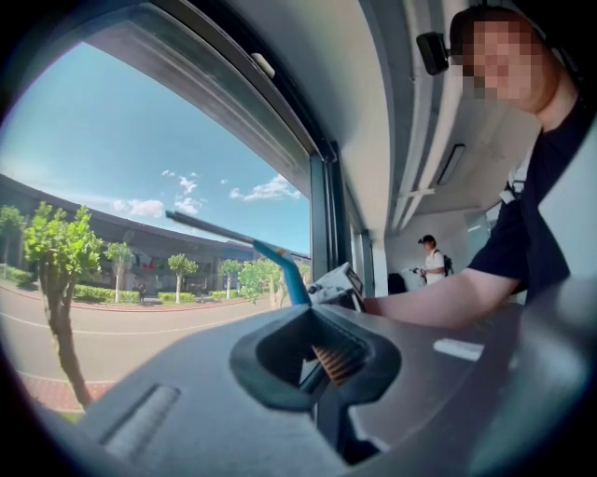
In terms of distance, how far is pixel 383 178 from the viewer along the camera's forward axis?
828 mm

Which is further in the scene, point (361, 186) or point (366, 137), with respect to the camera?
point (361, 186)

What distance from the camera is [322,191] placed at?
52.2 cm

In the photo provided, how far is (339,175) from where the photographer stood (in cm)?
53.6

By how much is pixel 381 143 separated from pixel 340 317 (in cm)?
78.9

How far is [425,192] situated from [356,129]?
4.033 ft

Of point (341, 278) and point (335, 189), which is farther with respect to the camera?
point (335, 189)

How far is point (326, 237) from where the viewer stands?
481mm

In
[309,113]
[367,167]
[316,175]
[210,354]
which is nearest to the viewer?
[210,354]

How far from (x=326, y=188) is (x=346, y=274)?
394 mm

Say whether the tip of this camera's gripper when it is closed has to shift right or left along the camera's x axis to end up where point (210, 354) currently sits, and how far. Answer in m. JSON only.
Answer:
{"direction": "left", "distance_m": 0.047}

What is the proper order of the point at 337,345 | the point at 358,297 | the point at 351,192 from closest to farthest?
1. the point at 337,345
2. the point at 358,297
3. the point at 351,192

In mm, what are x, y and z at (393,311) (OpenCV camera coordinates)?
(159, 134, 207)

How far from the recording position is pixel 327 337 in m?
0.080

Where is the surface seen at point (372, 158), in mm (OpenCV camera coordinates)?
(384, -427, 675)

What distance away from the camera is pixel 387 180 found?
84.3cm

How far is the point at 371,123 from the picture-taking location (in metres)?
0.469

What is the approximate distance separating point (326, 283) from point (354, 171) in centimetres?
79.2

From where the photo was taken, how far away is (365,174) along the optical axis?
817 mm

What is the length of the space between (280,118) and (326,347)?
0.601 meters

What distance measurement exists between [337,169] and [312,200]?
17.8 cm

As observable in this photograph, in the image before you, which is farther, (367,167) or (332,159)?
(367,167)

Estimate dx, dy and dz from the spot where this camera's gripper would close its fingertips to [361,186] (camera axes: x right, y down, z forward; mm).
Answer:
(416, -411, 839)

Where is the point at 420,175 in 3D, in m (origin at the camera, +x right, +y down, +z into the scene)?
(1.121, -0.580, 1.057)

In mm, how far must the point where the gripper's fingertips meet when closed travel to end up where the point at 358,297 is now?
122

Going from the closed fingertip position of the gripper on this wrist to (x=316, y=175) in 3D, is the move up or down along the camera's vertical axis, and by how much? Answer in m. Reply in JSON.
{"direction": "up", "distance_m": 0.298}

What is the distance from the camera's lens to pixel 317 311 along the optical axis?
0.091 meters
